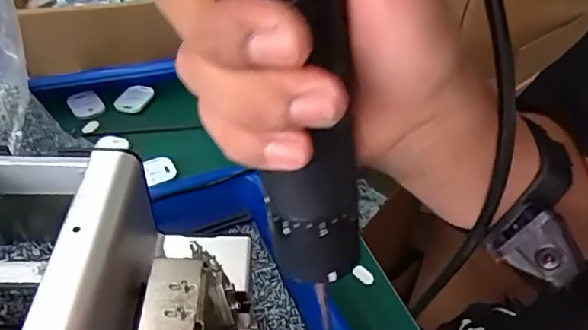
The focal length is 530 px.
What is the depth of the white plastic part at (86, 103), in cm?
51.9
